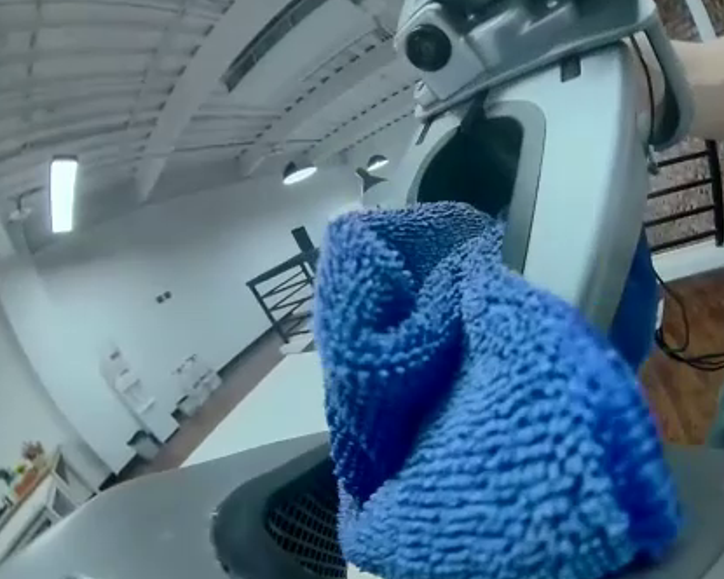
point (x=238, y=143) camera range:
3.60 meters
point (x=543, y=51) camera range:
0.06 meters
point (x=407, y=100) depth estimate:
3.76 meters
